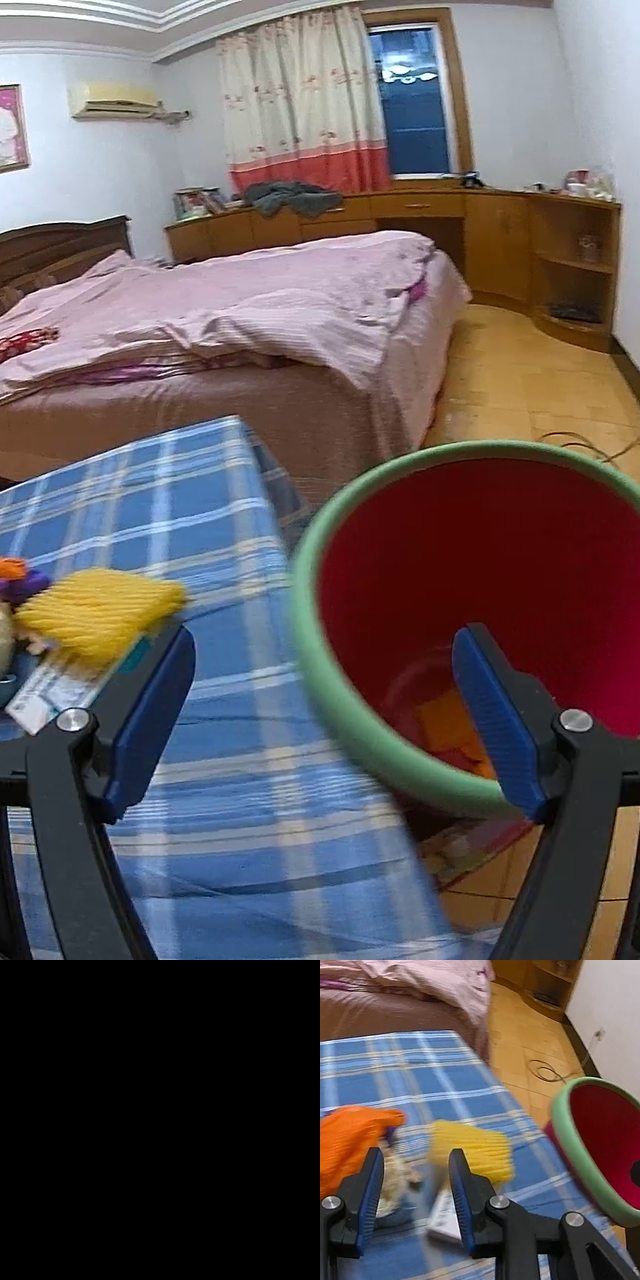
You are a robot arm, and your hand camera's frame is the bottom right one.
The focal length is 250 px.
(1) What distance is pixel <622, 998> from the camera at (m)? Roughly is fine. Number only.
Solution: 1.31
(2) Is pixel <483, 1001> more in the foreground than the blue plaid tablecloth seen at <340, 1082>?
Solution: No.
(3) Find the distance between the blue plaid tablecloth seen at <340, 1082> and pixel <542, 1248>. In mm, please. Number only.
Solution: 299
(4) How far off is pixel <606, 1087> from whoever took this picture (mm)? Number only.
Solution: 407
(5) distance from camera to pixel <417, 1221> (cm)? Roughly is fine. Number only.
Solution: 20
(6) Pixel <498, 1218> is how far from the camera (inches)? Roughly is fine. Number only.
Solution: 3
